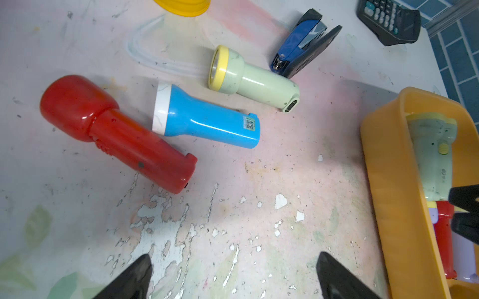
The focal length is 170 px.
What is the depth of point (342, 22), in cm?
35.8
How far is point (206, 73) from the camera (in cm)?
21.8
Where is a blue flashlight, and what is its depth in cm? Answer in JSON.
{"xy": [183, 115], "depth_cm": 15.9}
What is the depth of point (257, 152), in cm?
22.3
